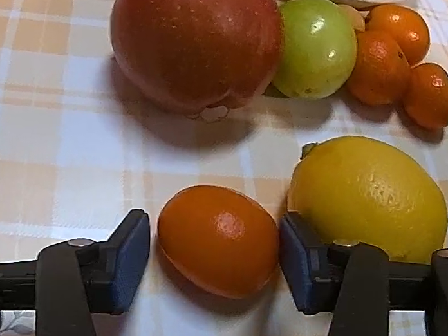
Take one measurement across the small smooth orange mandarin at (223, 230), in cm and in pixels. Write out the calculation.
Physical size ≈ 3.3 cm
Edge pixels: (196, 286), (242, 194)
Size in pixels = sqrt((242 - 196)^2 + (286 - 194)^2) = 103 px
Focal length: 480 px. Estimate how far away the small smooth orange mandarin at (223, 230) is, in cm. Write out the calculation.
Distance from the camera = focal length * physical size / size in pixels = 480 * 3.3 / 103 = 15.4 cm
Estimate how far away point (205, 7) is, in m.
0.169
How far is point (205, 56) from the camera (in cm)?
17.1
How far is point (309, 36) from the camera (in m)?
0.204
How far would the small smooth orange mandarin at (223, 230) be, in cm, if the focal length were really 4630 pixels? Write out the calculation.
Distance from the camera = focal length * physical size / size in pixels = 4630 * 3.3 / 103 = 148.3 cm
